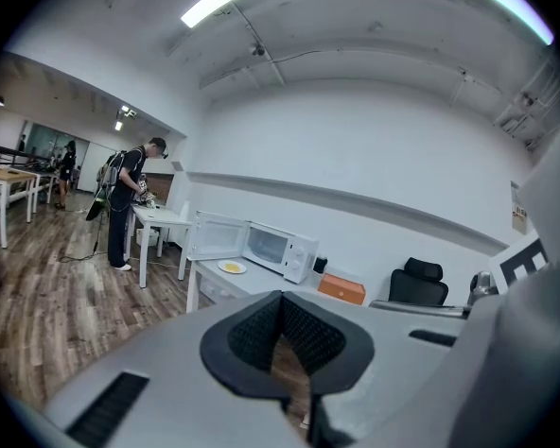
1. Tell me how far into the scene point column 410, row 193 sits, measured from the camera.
1.016 meters
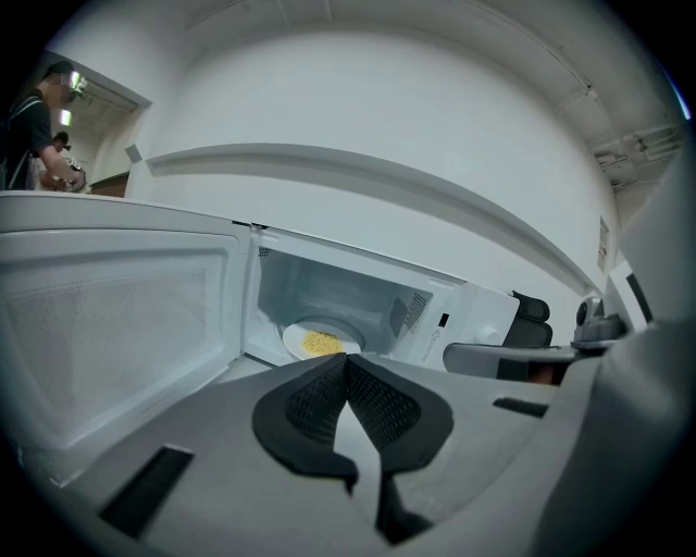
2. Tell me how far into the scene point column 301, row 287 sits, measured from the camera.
0.522 meters
